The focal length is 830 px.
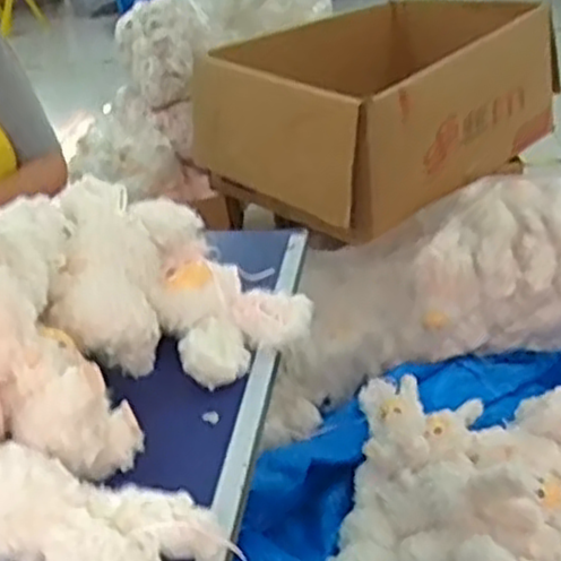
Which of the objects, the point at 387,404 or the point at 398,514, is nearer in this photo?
the point at 398,514

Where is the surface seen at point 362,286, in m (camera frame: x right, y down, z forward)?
(0.146, 0.011, 1.470)

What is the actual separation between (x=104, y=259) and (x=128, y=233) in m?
0.043

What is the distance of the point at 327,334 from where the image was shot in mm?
1502

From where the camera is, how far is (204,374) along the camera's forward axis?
70.9 cm

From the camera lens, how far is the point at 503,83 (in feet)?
5.316

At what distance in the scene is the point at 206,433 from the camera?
672 mm

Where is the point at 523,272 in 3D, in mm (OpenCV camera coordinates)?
(431, -15, 1452)

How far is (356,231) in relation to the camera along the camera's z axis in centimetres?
148.4

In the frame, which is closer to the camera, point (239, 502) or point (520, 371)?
point (239, 502)

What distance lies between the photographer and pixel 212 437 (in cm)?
66.8

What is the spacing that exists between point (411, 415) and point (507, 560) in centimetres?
32.6

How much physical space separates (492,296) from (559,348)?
0.186m

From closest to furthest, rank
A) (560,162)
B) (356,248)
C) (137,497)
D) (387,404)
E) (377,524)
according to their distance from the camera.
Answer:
1. (137,497)
2. (377,524)
3. (387,404)
4. (356,248)
5. (560,162)

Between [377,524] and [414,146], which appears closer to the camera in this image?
[377,524]

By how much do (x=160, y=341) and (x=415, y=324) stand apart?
31.63 inches

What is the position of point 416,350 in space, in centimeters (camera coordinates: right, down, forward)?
(25.2, 12.9, 151.5)

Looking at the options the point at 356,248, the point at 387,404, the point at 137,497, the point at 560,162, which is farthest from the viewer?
the point at 560,162

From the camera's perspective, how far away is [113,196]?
81.0 centimetres

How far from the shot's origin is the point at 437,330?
58.53 inches

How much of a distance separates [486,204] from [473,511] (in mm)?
590

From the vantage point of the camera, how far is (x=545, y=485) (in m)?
1.201

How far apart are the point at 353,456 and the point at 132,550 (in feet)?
2.681
